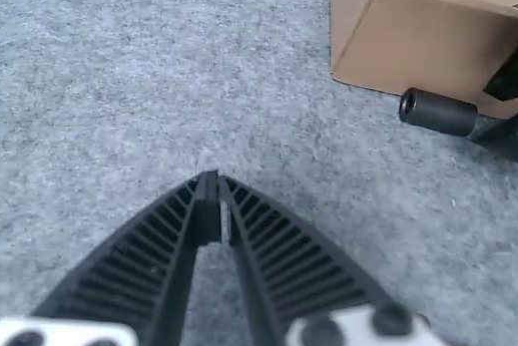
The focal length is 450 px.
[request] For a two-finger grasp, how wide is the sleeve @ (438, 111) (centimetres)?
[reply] 1.7 centimetres
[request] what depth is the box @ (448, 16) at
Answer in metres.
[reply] 0.201 metres
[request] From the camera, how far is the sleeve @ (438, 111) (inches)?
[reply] 9.0 inches
